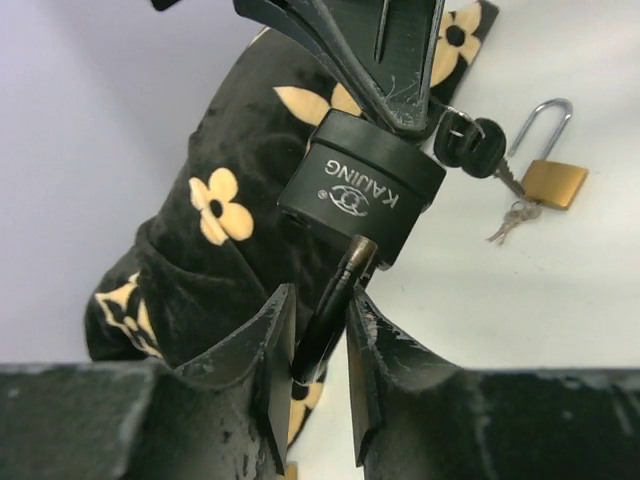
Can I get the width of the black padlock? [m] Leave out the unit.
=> 0.051
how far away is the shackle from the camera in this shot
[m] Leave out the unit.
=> 0.444
